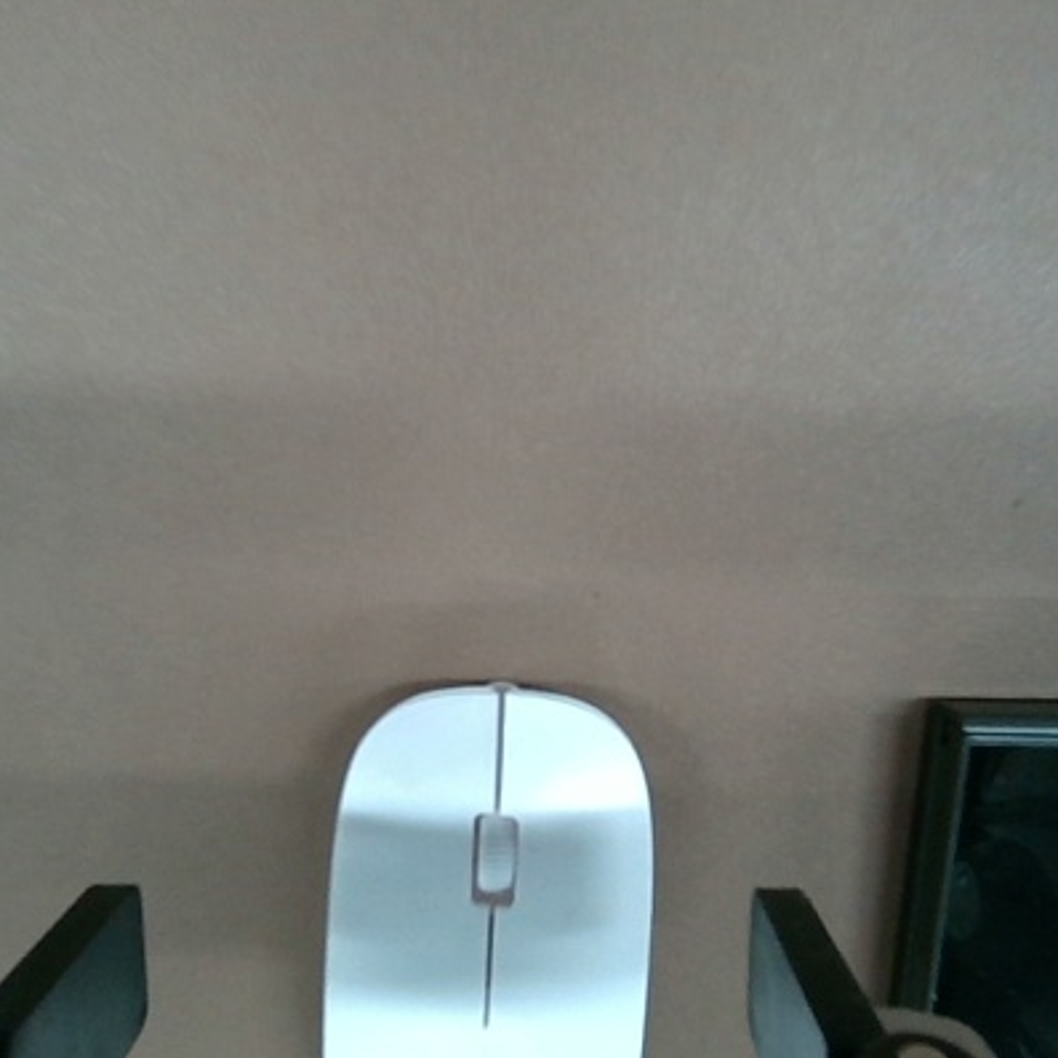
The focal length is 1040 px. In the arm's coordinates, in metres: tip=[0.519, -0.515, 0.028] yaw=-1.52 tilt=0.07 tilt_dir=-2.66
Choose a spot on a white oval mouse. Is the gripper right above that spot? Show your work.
White oval mouse: at (489, 936)
Going straight down, the gripper lands at: (448, 918)
Error right in the image ~ 0.006 m
Error up in the image ~ -0.003 m
Image right, in the arm's axes = (cos(yaw), sin(yaw)) = (cos(-1.52), sin(-1.52)) = (0.051, -0.999)
Image up, in the arm's axes = (-sin(yaw), cos(yaw)) = (0.999, 0.051)
Move = error right * image right + error up * image up = 0.006 * (0.051, -0.999) + (-0.003) * (0.999, 0.051) = (-0.003, -0.006) m
Target = tip + move = (0.519, -0.515) + (-0.003, -0.006) = (0.516, -0.521) m
Length of the move = sqrt((-0.003)**2 + (-0.006)**2) = 0.007 m
Lined up (within 0.02 m)? 0.007 < 0.02, so yes
